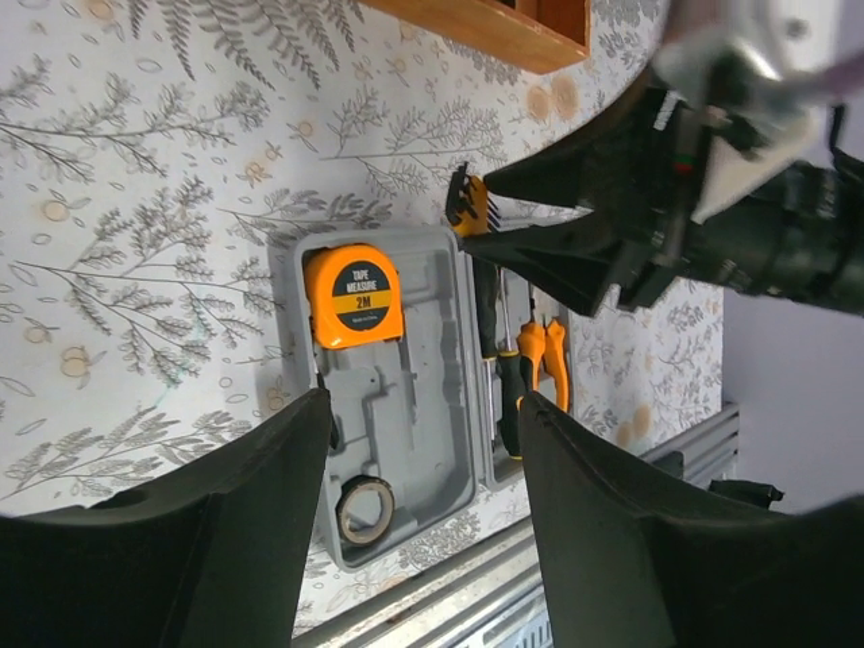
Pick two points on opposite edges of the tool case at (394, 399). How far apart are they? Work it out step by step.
Real size: about 20.4 cm
Edges: (352, 231), (427, 530)
Apparent size = sqrt((427 - 352)^2 + (530 - 231)^2) = 308 px
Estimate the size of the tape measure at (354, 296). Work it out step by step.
Real size: about 5.6 cm
Edges: (346, 245), (361, 342)
Apparent size = sqrt((361 - 346)^2 + (342 - 245)^2) = 98 px
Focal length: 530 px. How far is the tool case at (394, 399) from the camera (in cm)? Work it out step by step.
Distance = focal length * real size / apparent size = 530 * 20.4 / 308 = 35.1 cm
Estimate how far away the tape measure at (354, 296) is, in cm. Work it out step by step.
Distance = focal length * real size / apparent size = 530 * 5.6 / 98 = 30.3 cm
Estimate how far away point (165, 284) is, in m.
0.258
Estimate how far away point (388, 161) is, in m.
0.342
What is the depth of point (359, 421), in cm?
32.7
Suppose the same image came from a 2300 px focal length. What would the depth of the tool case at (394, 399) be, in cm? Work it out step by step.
Distance = focal length * real size / apparent size = 2300 * 20.4 / 308 = 152.3 cm
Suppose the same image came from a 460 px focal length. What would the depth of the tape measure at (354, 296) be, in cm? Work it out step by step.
Distance = focal length * real size / apparent size = 460 * 5.6 / 98 = 26.3 cm
